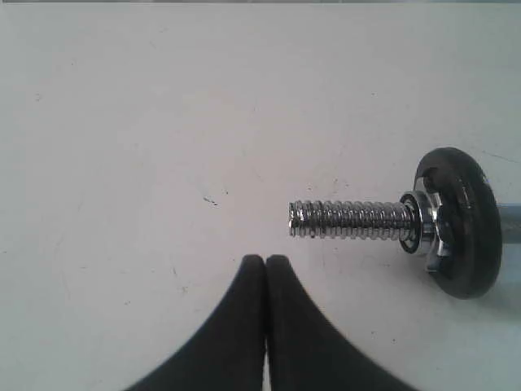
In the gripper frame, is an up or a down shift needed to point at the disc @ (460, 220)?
down
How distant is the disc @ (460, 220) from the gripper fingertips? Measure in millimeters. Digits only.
152
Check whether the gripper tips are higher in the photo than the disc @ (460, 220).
no
